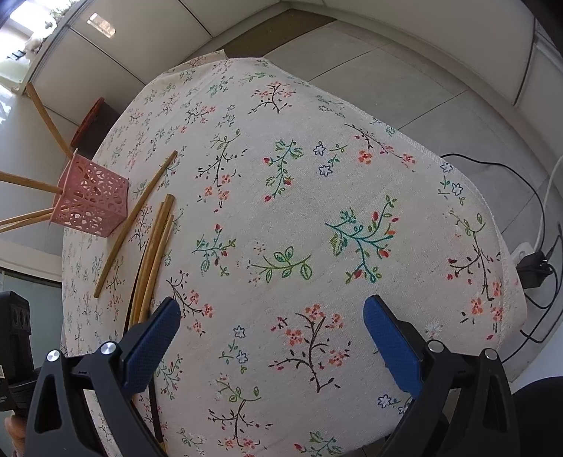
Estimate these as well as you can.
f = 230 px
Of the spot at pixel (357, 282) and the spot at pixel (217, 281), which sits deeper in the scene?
the spot at pixel (217, 281)
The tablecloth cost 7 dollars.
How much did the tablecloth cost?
7 dollars
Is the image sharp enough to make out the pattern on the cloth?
Yes, the image is clear enough to make out the printed flowers and leaves.
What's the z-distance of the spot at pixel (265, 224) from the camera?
159 mm
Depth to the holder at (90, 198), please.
199 mm
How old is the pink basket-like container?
Can't tell from the photo.
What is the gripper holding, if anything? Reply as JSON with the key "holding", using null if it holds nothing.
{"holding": null}
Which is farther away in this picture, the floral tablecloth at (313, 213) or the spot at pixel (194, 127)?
the spot at pixel (194, 127)
